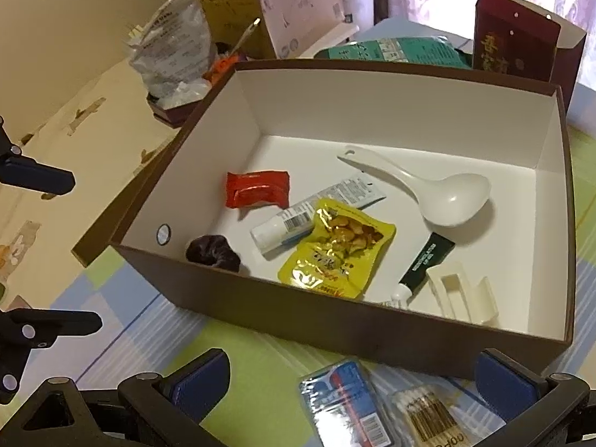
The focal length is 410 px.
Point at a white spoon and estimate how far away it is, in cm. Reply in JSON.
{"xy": [436, 194], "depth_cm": 39.7}
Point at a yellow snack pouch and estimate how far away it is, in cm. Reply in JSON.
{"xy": [339, 249], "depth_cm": 37.7}
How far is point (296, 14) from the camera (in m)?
1.113
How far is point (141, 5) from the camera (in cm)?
128.0
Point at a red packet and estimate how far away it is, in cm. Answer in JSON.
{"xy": [258, 189], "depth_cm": 42.2}
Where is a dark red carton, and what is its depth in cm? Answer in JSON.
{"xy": [514, 39], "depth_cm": 34.2}
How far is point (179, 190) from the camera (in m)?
0.369
